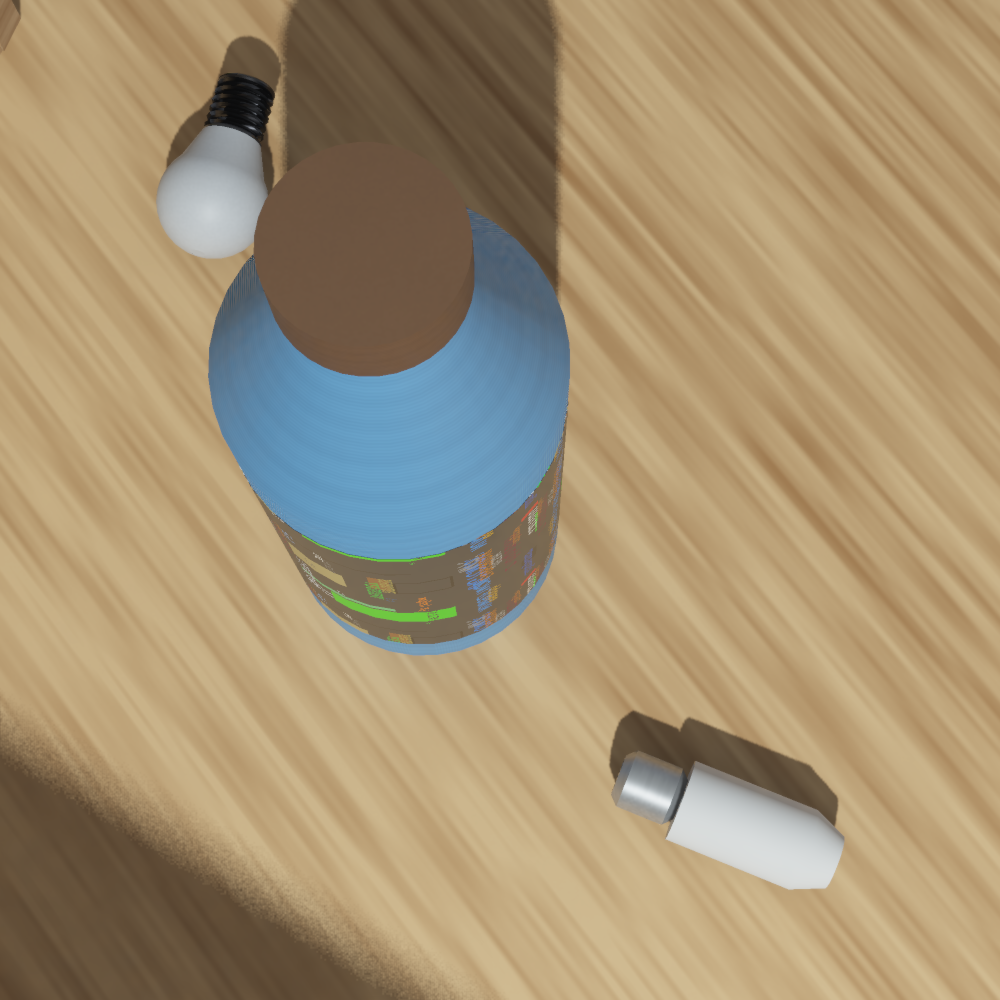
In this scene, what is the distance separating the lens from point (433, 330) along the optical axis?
0.25 m

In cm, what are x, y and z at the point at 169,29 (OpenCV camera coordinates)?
(-8.0, -11.4, 44.3)

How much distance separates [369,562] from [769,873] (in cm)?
12.2

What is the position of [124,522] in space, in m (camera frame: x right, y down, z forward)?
(-0.084, 0.005, 0.413)

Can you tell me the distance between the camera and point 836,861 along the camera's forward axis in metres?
0.38

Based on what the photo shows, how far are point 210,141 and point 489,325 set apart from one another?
6.33 inches

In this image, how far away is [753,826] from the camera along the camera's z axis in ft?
1.24

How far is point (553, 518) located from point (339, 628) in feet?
0.22

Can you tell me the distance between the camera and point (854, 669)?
1.320ft

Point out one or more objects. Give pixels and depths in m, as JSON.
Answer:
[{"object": "plug", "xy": [732, 821], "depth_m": 0.377}, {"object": "bottle", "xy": [396, 398], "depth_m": 0.269}]

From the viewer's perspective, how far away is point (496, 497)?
0.961 feet

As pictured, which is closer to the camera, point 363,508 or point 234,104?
point 363,508

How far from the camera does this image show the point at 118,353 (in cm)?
42.2

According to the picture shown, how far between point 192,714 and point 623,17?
194 mm

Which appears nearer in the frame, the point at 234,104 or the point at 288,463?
the point at 288,463

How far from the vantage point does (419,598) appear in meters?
0.34

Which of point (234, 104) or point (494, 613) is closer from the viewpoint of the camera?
point (494, 613)

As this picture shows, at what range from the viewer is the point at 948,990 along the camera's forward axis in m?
0.39
